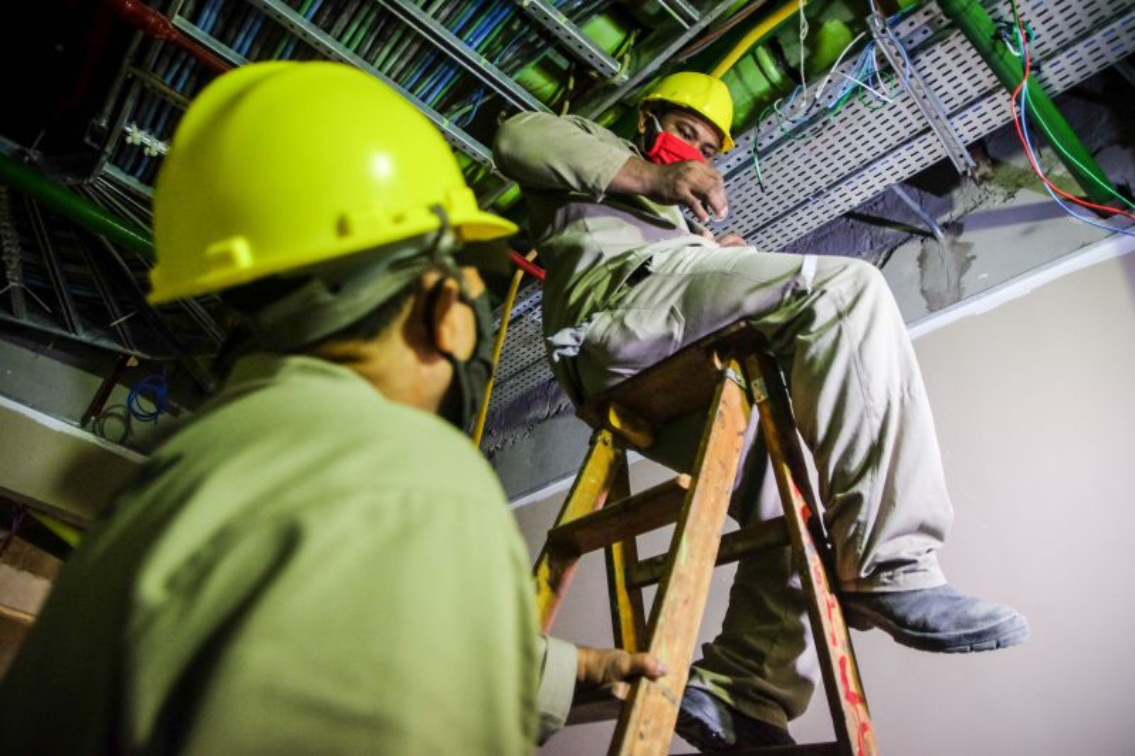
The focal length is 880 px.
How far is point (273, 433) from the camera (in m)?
0.57
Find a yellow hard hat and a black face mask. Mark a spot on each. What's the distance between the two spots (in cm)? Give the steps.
Yellow hard hat: at (300, 179), depth: about 76.2 cm
Black face mask: at (470, 368), depth: about 80.9 cm
Gap in the image plane: about 21.7 cm
Depth gap = 80.9 - 76.2 = 4.7 cm
Straight-line distance = sqrt(gap in the image plane^2 + depth gap^2) = sqrt(21.7^2 + 4.7^2) = 22.2 cm
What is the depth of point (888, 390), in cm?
106.4
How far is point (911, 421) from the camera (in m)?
1.05
